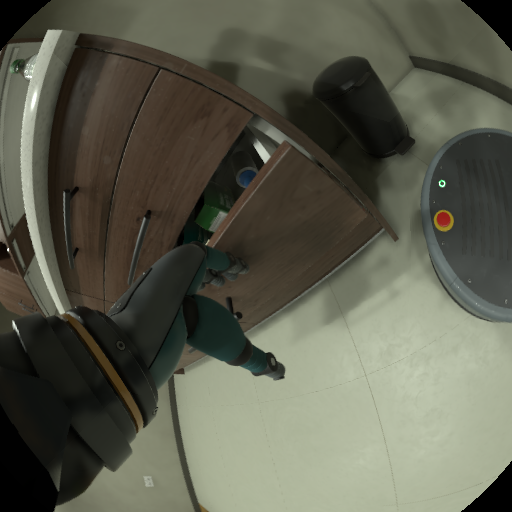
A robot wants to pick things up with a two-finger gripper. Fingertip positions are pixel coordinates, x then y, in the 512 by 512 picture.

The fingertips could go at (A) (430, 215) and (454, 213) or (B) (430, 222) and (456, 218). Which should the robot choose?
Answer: B

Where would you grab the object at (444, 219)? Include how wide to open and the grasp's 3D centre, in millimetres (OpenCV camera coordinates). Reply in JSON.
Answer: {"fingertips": [[431, 220], [455, 218]], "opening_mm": 59, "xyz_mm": [386, -75, 272]}

